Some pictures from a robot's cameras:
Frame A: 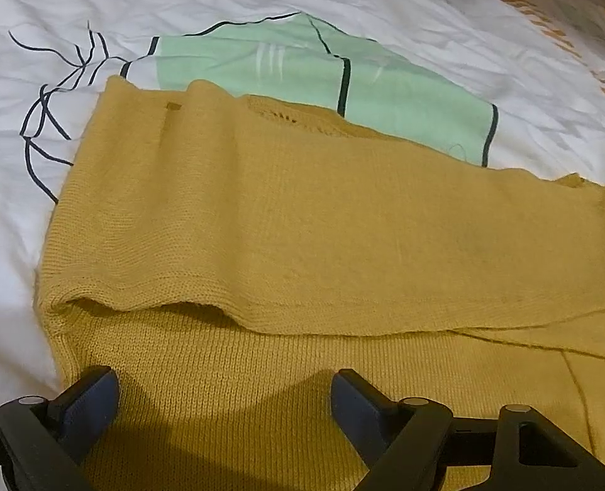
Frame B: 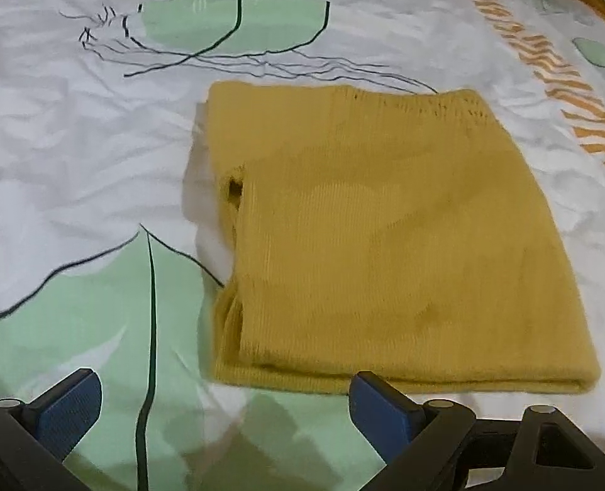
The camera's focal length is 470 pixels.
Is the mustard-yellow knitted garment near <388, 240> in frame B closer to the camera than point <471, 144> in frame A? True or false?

True.

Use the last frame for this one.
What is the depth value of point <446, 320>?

8.2in.

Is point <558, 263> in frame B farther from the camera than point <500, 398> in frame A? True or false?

True.

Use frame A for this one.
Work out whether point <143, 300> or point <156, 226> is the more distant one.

Point <156, 226>.

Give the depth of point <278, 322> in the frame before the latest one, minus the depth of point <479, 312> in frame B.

-2.3in.

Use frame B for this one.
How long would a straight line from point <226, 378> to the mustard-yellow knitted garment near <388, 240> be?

3.9in.

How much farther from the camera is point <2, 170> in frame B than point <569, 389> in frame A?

3.9in.

